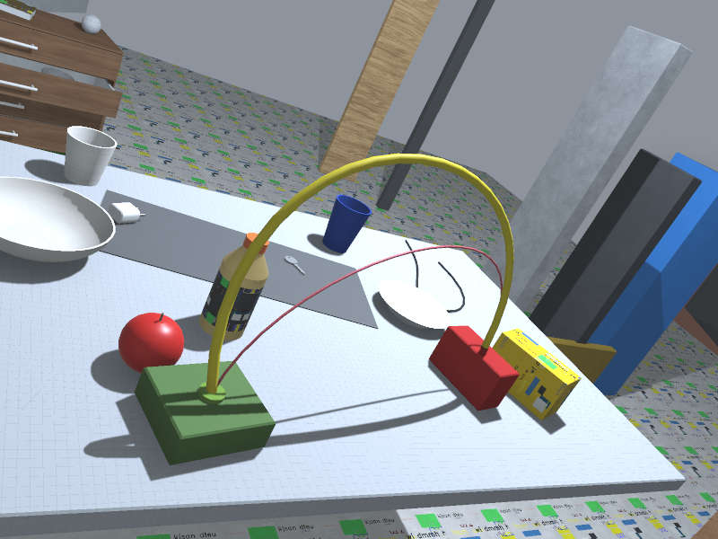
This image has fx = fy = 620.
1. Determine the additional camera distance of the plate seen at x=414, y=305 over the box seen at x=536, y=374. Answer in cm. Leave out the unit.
15.7
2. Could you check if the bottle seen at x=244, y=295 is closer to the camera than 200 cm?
yes
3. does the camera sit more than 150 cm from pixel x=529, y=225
yes
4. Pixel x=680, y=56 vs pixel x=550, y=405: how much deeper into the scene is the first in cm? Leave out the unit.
78.5
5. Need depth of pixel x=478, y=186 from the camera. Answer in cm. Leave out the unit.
77.4
